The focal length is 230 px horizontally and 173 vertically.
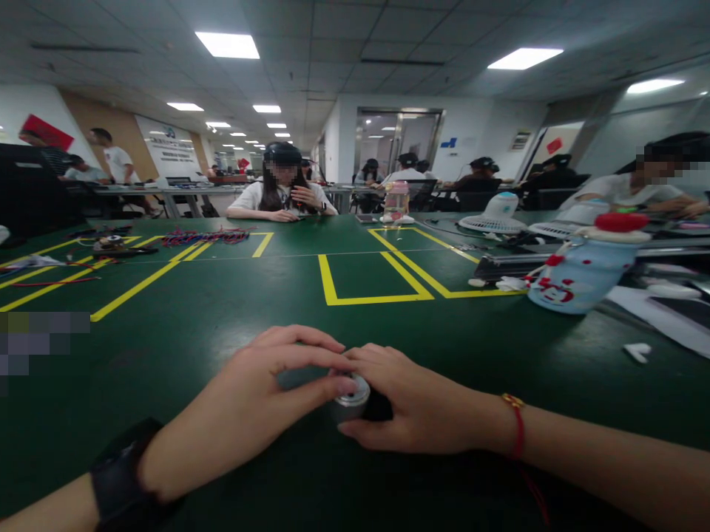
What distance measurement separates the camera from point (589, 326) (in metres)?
0.373

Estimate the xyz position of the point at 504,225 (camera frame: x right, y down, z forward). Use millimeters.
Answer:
(536, -196, 898)

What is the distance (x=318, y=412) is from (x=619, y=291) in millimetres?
605

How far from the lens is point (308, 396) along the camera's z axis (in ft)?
0.498

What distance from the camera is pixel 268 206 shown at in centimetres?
115.4

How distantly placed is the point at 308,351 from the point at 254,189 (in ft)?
4.264

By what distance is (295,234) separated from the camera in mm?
1004

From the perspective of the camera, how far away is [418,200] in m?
2.608

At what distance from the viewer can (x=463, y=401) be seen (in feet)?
0.632

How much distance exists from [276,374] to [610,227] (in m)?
0.456

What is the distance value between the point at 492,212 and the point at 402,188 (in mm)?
353

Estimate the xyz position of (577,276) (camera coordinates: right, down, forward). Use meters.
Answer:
(0.310, 0.019, 0.360)

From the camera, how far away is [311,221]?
42.32 inches

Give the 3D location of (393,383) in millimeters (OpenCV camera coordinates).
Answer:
(30, 129, 196)

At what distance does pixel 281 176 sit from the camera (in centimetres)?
115.0

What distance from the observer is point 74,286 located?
0.410m
